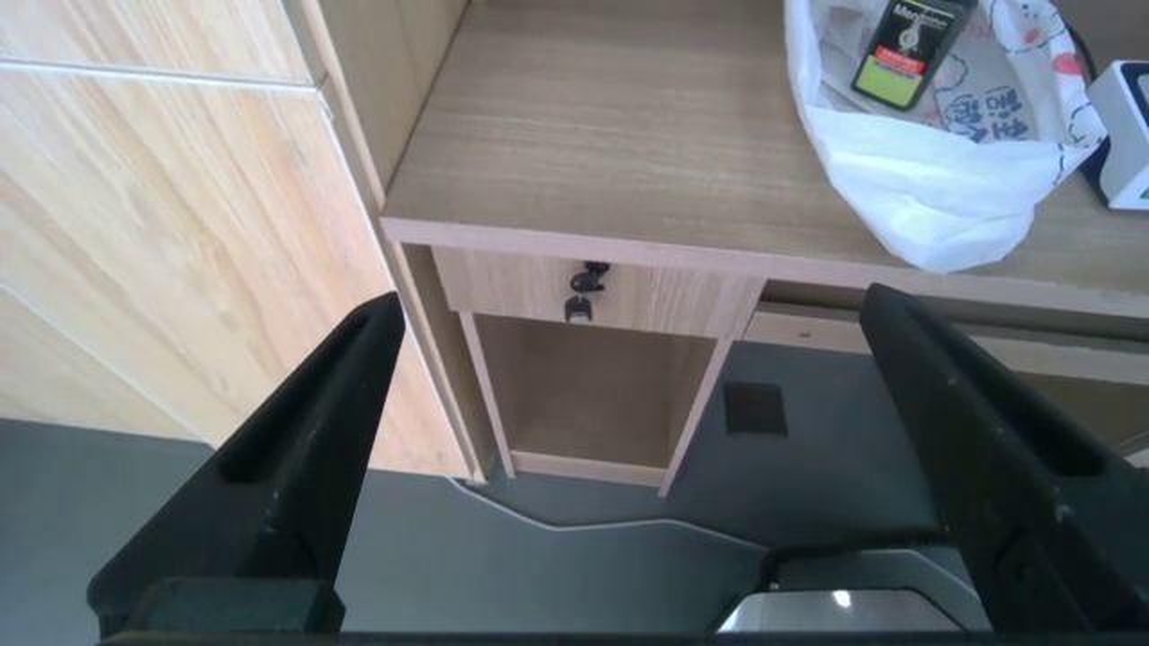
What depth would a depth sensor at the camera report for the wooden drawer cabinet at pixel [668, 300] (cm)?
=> Depth: 54.0 centimeters.
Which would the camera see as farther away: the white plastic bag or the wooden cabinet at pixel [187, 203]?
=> The wooden cabinet is the more distant one.
